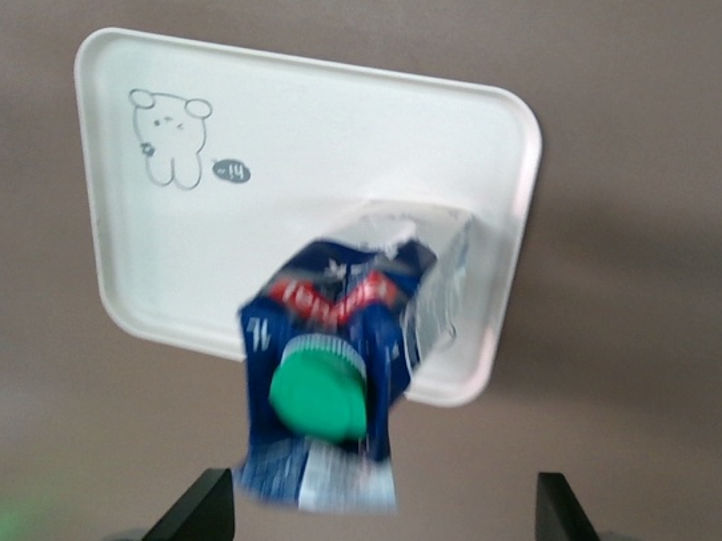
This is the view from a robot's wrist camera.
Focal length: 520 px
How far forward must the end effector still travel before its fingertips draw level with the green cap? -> 1.3 cm.
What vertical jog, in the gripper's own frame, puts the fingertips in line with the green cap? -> Up 3.1 cm.
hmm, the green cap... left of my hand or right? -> Left.
